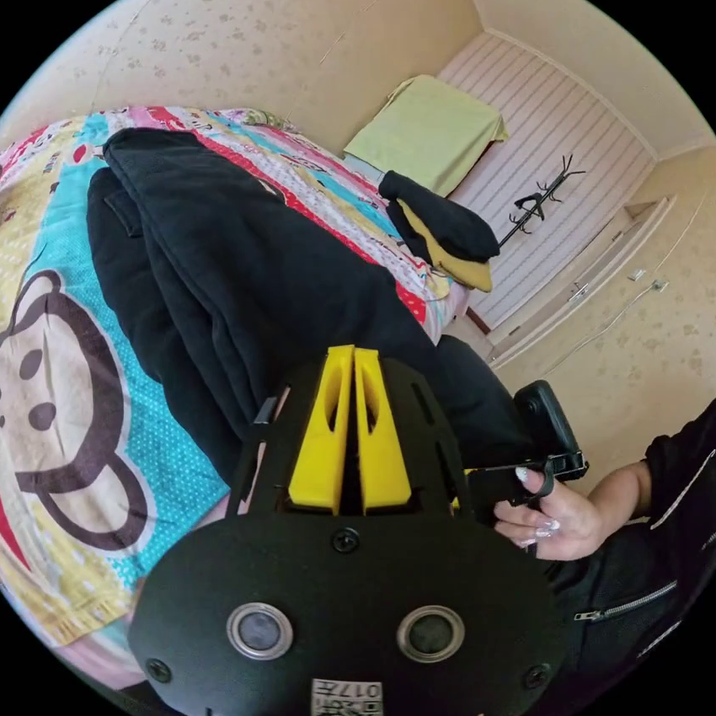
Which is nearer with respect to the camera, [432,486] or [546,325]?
[432,486]

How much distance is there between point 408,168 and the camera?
5.506 ft

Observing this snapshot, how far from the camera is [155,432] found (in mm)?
102

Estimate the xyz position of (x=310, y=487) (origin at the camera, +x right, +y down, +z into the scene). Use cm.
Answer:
(-1.4, 3.7, 6.2)

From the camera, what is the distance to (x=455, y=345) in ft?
1.448

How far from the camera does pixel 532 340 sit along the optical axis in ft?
5.196

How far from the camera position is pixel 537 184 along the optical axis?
5.003 ft

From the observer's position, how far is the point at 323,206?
477 millimetres

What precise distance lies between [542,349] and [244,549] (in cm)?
188.6

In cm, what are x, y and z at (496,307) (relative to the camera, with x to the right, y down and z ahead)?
(160.7, -58.8, 244.5)

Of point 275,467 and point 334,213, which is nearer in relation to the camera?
point 275,467

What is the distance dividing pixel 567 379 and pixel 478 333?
171.5 centimetres

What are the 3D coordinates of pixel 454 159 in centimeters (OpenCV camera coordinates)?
(84.0, -171.4, 152.4)

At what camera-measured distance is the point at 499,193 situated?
5.902 ft

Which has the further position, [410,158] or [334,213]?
[410,158]

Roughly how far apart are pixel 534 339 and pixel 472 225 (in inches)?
58.22

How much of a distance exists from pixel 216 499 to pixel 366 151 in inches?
102.02

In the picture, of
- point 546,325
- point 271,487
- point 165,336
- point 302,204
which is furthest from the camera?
point 546,325

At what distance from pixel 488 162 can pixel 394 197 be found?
2094mm

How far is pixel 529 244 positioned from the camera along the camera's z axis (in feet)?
6.170

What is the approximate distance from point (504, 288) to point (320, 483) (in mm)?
2878

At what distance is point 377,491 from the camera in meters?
0.062

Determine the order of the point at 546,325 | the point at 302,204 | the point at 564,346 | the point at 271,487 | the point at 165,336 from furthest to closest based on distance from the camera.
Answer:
the point at 546,325
the point at 564,346
the point at 302,204
the point at 165,336
the point at 271,487
